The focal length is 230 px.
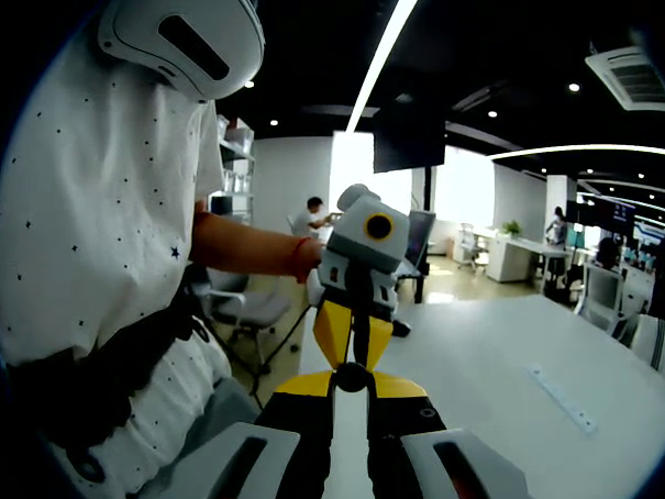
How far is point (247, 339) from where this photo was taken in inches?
65.78

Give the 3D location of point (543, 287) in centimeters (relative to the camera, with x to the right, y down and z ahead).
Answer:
(335.8, 55.7, 255.3)

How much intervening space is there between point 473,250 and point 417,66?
10.815ft

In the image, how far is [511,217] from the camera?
4.474 meters

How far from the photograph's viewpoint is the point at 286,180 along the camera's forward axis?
4313 millimetres

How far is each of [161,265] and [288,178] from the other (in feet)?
14.547

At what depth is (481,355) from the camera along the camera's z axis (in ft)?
1.592

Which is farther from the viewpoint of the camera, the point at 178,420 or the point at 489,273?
the point at 489,273

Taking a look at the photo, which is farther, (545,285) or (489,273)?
(489,273)

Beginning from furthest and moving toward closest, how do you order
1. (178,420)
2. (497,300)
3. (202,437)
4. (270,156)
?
(270,156) → (497,300) → (202,437) → (178,420)

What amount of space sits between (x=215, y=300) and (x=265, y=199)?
3288 millimetres

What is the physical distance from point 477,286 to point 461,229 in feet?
5.088

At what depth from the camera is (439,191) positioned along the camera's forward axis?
4478 mm

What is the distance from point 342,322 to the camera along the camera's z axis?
0.592 ft

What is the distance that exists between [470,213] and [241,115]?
501.1cm

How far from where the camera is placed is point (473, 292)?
2769mm

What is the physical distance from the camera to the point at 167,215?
0.577 ft

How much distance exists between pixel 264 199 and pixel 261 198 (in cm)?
7.4

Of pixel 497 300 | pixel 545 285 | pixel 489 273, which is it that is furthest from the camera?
pixel 489 273

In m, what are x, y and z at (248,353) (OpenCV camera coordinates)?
(-0.617, 0.744, 1.500)

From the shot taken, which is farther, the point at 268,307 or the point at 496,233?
the point at 496,233

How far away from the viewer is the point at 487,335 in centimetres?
57.5

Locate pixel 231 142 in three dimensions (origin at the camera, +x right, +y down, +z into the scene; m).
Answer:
(-1.202, -1.270, 2.365)
